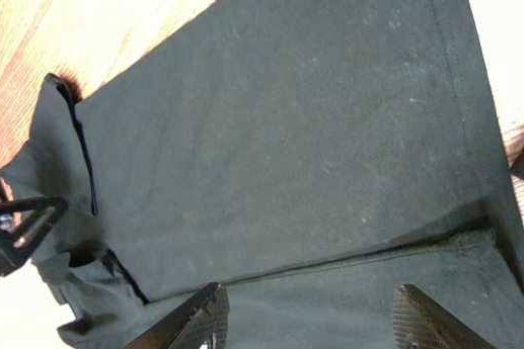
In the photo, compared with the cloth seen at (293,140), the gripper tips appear lower.
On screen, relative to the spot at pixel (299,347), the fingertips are higher.
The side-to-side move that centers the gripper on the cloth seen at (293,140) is 1.3 cm left.
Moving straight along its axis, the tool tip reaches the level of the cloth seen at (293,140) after 16.9 cm.
